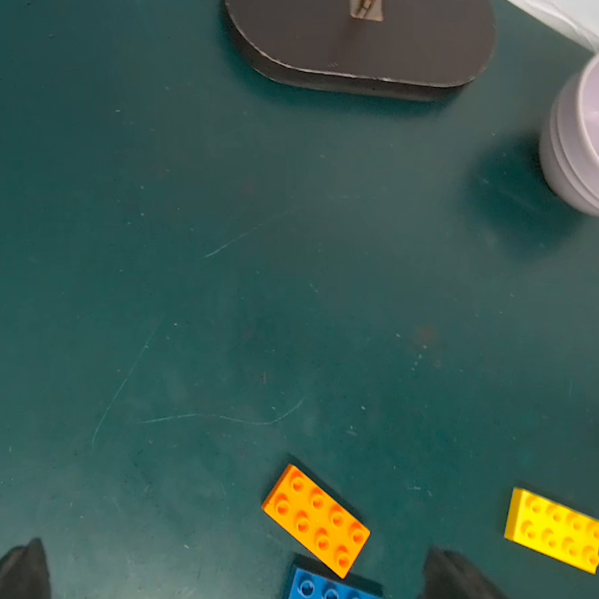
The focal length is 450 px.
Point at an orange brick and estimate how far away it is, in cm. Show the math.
Pixel: (303, 506)
Endpoints: (276, 485), (357, 556)
Size in the image = √((357 - 276)² + (556 - 485)²) = 108 px
Actual size ≈ 6.7 cm
Depth = focal length × actual size / size in the image = 450 × 6.7 / 108 = 27.9 cm
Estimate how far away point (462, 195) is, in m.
0.353
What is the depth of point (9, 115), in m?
0.307
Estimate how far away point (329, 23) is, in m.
0.347
